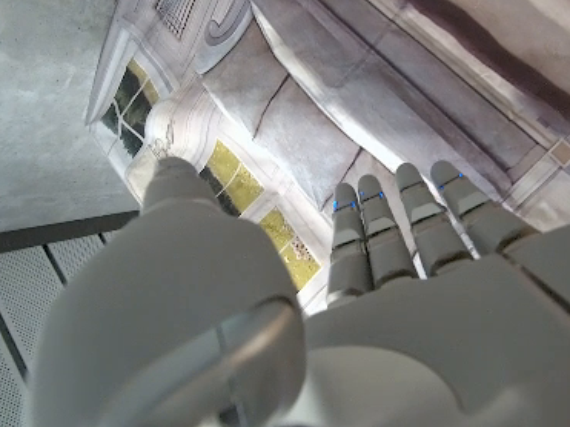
Say the depth of the spot at pixel (555, 175).
Options: 0.395 m | 0.564 m
0.395 m
How far apart are the spot at pixel (555, 175) and the spot at pixel (57, 69) in real space, point to point?
Options: 1.206 m | 0.849 m
1.206 m
Could you check if the spot at pixel (37, 257) is closer to the camera than 0.9 m?
Options: No | Yes
No
For this image, is the camera closer to the spot at pixel (261, 66) or not, when compared with the spot at pixel (412, 140)?
Options: Yes | No
No
How much more remote from the camera is the spot at pixel (57, 69) than the spot at pixel (347, 105)?
Options: 1.575 m | 0.886 m | 2.803 m | 0.498 m
0.498 m
how far is the spot at pixel (2, 271) from the spot at pixel (261, 66) in real life
Options: 1.196 m | 3.914 m | 2.163 m | 0.661 m
1.196 m
